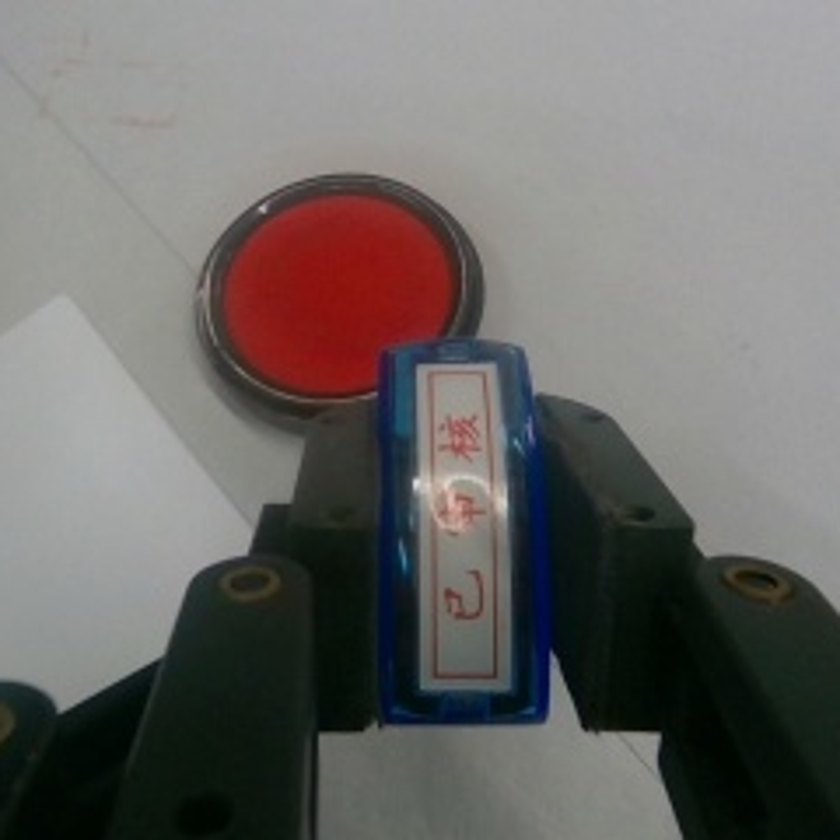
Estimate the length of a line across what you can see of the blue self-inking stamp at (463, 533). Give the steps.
Real size: about 4.4 cm
Endpoints: (463, 341), (463, 722)
Size in the image = 722 - 341 = 381 px
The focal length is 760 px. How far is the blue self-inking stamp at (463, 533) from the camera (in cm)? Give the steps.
Distance from the camera = focal length * real size / size in the image = 760 * 4.4 / 381 = 8.8 cm
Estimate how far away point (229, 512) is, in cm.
17.5
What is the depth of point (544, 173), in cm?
20.7
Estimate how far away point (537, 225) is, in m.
0.20
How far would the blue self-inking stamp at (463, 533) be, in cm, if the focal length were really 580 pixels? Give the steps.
Distance from the camera = focal length * real size / size in the image = 580 * 4.4 / 381 = 6.7 cm
